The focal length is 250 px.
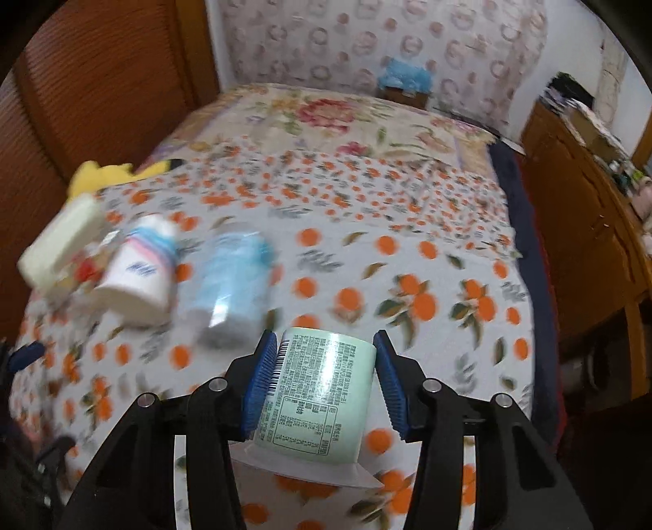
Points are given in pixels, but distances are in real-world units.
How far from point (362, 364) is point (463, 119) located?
2005 mm

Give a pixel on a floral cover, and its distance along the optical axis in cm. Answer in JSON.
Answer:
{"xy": [326, 118], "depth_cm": 87.1}

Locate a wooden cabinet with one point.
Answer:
[578, 211]

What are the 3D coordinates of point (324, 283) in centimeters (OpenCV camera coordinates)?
(0.0, 0.8, 21.4)

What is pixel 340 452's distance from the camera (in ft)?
0.26

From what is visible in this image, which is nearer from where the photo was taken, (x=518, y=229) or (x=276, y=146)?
(x=518, y=229)

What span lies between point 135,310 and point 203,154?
72.1 cm

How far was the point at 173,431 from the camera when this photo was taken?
6.0 cm

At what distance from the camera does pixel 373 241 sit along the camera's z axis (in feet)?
0.77

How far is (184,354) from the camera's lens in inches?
7.10

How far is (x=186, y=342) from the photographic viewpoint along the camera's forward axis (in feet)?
0.61

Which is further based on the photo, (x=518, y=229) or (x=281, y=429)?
(x=518, y=229)

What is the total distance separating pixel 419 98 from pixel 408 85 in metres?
0.12

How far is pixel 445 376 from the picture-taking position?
0.17m

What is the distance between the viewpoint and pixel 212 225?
246 mm

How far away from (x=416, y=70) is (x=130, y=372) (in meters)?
1.99

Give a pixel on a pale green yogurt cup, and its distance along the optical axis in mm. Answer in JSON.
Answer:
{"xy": [318, 395], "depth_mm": 90}

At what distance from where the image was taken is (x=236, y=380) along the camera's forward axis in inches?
3.16

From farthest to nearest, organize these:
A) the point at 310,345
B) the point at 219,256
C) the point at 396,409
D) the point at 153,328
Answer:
the point at 153,328, the point at 219,256, the point at 310,345, the point at 396,409

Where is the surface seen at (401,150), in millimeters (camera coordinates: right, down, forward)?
(265, -427, 759)
